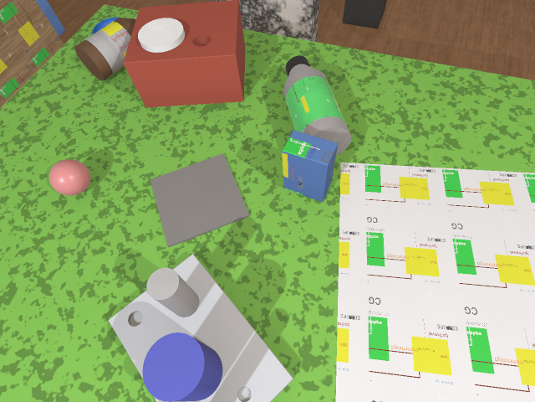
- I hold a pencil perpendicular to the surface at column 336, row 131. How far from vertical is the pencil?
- Roughly 89 degrees.
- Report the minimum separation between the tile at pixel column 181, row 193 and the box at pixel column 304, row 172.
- Roughly 46 mm.
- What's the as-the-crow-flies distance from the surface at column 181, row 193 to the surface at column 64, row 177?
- Roughly 121 mm.
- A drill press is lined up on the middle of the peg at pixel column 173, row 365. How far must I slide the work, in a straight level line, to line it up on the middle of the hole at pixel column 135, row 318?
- Roughly 74 mm.
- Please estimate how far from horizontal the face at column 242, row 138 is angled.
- Roughly 0 degrees.
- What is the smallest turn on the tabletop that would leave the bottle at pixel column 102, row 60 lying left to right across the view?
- Roughly 51 degrees.
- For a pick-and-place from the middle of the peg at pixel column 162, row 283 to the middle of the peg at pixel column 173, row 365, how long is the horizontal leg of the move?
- Roughly 58 mm.
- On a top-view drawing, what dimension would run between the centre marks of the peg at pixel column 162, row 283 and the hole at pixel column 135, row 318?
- Roughly 46 mm.
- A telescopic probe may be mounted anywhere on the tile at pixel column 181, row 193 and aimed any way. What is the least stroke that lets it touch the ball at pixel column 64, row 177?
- Roughly 65 mm.
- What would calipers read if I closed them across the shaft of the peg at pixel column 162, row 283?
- Roughly 24 mm.
